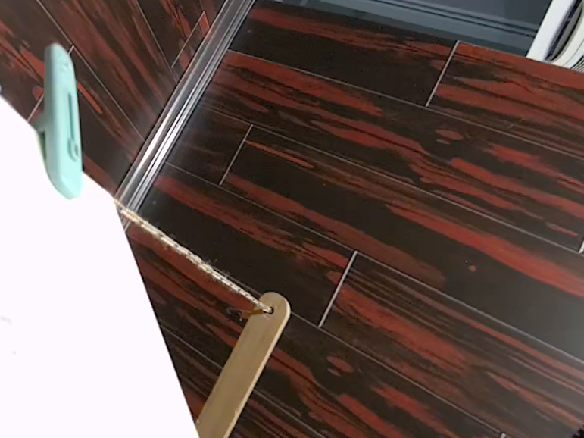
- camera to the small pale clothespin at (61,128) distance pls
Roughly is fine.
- Estimated at 13 centimetres.
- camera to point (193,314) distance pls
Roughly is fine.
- Estimated at 74 centimetres.
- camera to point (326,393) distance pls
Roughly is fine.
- Estimated at 70 centimetres.
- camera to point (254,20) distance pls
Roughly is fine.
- Estimated at 86 centimetres.
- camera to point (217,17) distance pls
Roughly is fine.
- Estimated at 88 centimetres.
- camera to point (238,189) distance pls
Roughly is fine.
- Estimated at 78 centimetres.
